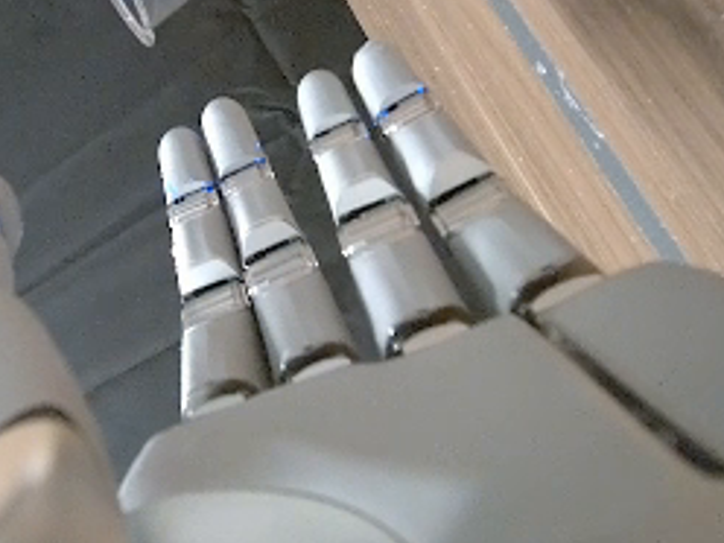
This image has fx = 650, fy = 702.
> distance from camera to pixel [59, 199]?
Maybe 554 millimetres.
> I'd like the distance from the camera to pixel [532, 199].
The camera is 356 millimetres from pixel [532, 199].
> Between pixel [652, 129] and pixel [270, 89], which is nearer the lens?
Pixel [652, 129] is closer to the camera.
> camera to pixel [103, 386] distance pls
Somewhere near 524 millimetres.
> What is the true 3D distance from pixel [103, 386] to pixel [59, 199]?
Just about 165 millimetres.
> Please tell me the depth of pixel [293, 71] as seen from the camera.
555 millimetres from the camera.
